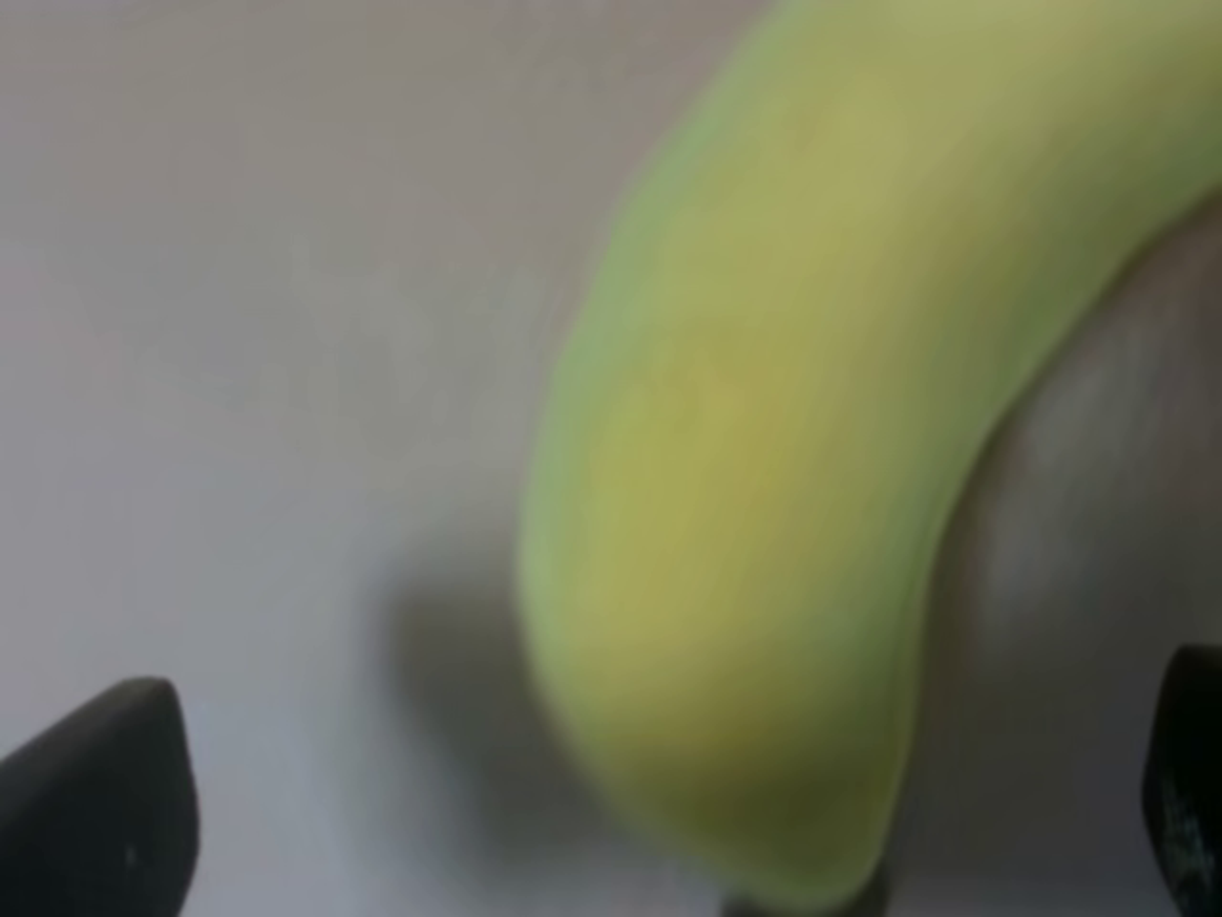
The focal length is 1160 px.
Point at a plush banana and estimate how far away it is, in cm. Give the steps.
Position in the image: (905, 190)
Edges: (606, 259), (980, 447)
Span in the image = sqrt((980 - 606)^2 + (447 - 259)^2) = 419 px
Physical span ≈ 5.6 cm
Depth = focal length * physical span / span in the image = 1160 * 5.6 / 419 = 15.5 cm
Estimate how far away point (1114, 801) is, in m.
0.168
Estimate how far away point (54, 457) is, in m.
0.166
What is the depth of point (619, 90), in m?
0.154
